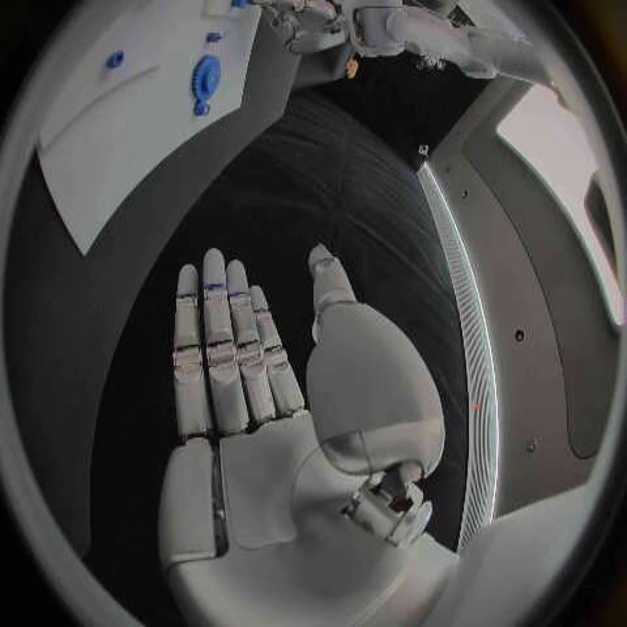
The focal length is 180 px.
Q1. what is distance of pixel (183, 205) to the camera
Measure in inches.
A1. 10.5 in

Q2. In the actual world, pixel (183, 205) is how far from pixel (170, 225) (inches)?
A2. 1.7 in

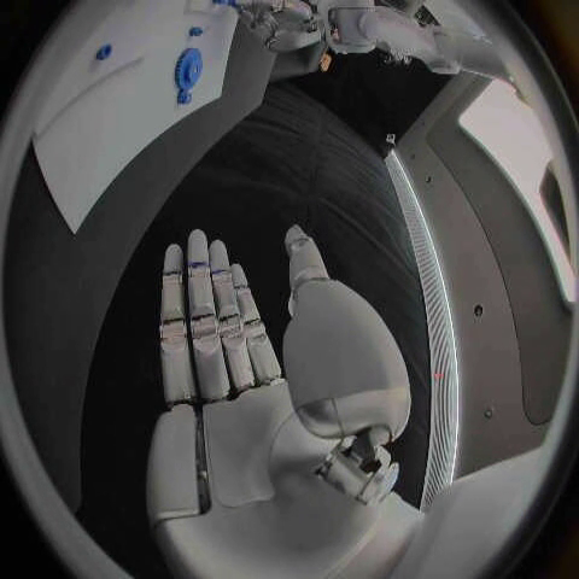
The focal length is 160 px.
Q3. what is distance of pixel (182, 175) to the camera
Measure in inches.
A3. 11.7 in

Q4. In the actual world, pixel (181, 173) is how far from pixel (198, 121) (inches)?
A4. 4.0 in

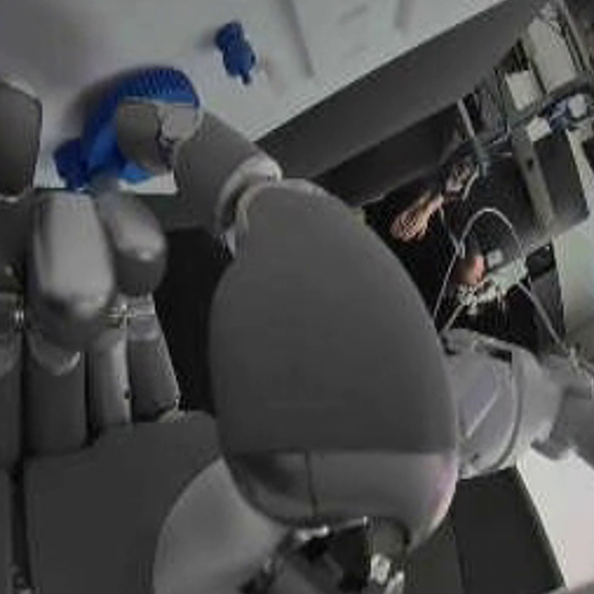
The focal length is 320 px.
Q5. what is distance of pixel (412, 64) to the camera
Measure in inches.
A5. 10.8 in

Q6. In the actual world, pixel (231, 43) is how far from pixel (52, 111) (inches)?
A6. 3.1 in

